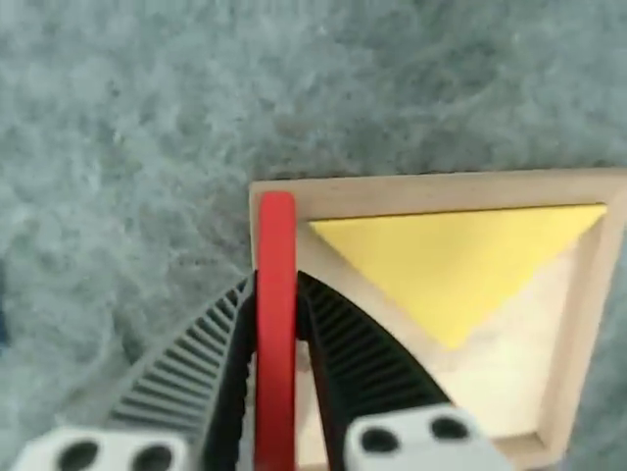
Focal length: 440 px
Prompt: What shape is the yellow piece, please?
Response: A triangle.

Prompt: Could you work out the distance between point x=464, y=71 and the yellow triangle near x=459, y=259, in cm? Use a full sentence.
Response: The direct distance between point x=464, y=71 and the yellow triangle near x=459, y=259 works out to 5.3 centimeters.

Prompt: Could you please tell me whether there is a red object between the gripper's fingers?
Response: Yes, there is a red object between the gripper's fingers.

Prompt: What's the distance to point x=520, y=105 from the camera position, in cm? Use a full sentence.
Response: In this image, the depth of point x=520, y=105 is roughly 12.3 centimeters.

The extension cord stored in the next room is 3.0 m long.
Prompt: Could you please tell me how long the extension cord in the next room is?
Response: The extension cord in the next room is 3.0 m long.

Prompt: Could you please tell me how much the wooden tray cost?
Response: Sorry, I can't tell from the photo.

